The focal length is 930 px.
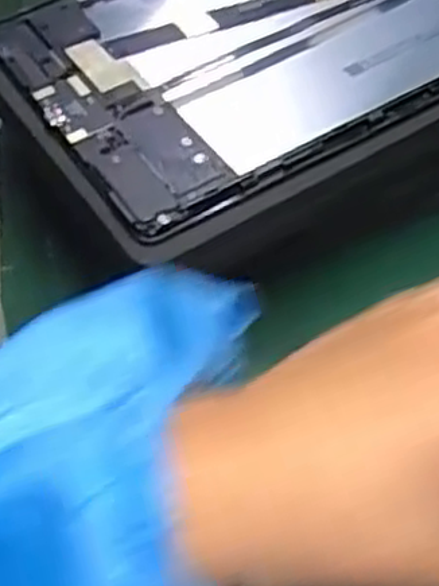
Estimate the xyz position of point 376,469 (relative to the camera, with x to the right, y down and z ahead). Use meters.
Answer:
(0.037, 0.041, 0.223)

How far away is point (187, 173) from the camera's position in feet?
1.135

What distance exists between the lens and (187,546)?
228 millimetres

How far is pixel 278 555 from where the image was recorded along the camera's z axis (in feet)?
0.746

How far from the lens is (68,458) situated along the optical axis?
0.777 feet

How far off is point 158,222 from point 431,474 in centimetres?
14.6

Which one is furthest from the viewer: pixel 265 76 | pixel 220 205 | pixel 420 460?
pixel 265 76

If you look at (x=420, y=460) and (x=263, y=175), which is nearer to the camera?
(x=420, y=460)

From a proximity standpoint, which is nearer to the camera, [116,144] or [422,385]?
[422,385]

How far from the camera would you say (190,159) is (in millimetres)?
350

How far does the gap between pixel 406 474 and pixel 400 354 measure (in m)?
0.033

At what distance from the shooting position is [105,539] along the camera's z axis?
0.752 ft

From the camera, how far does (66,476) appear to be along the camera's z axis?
9.21 inches

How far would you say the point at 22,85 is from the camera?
38.2 cm

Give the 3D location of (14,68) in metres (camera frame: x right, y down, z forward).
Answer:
(-0.087, -0.095, 0.387)

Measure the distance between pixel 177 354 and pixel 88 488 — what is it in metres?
0.047

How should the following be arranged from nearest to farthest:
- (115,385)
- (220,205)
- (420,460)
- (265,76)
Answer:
(420,460) → (115,385) → (220,205) → (265,76)

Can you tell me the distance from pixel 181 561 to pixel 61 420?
0.166 feet

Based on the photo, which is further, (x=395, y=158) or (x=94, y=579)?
(x=395, y=158)

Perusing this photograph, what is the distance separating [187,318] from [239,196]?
9.2 cm

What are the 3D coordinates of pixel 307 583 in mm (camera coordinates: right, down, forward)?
(21, 70, 231)

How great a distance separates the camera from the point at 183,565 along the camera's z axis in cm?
22.9

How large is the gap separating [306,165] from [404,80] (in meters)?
0.060
